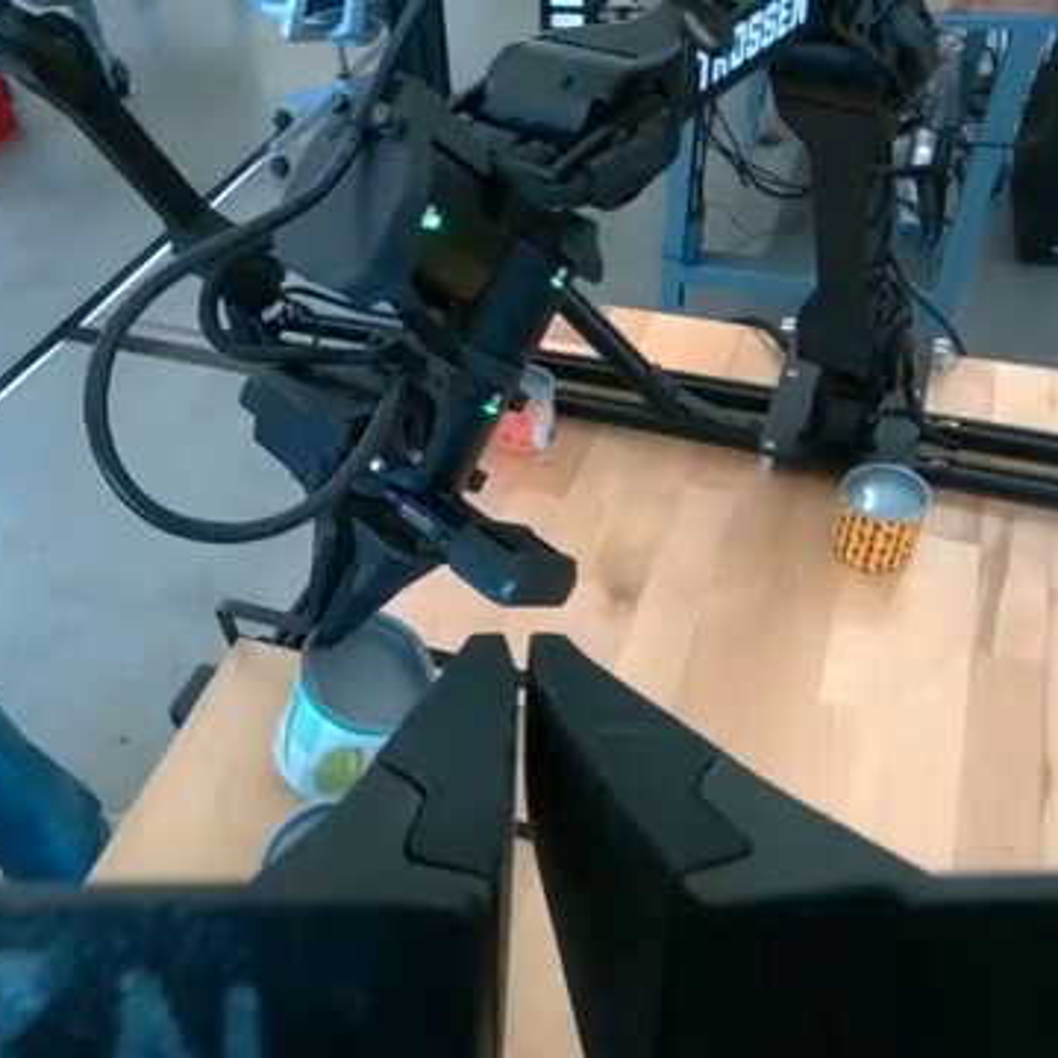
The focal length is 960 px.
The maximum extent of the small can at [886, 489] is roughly 85 mm.
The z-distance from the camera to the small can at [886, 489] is 732 mm.
